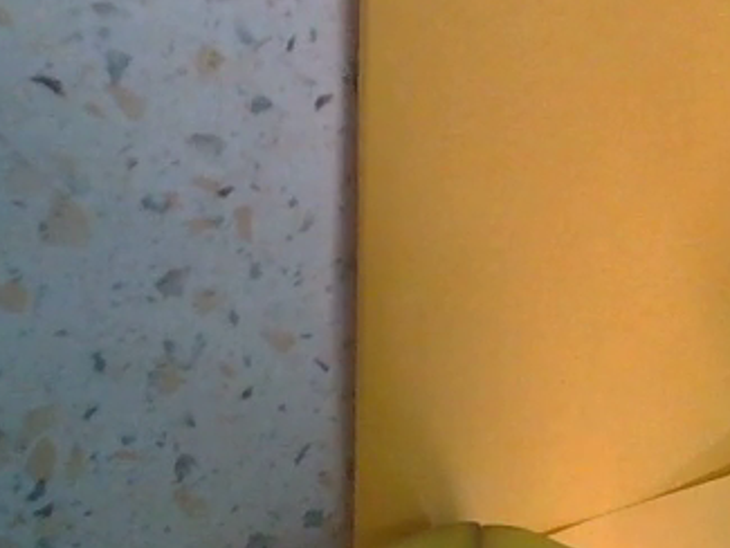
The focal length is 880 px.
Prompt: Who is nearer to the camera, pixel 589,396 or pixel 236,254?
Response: Pixel 236,254

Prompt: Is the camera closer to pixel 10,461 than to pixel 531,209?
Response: Yes

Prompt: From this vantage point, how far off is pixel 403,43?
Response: 86 millimeters

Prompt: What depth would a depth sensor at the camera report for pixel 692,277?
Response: 113 millimeters

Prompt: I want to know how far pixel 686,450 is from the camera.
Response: 116 millimeters

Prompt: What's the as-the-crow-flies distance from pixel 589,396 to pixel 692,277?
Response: 23 millimeters

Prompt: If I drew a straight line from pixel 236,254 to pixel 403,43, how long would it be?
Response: 26 millimeters

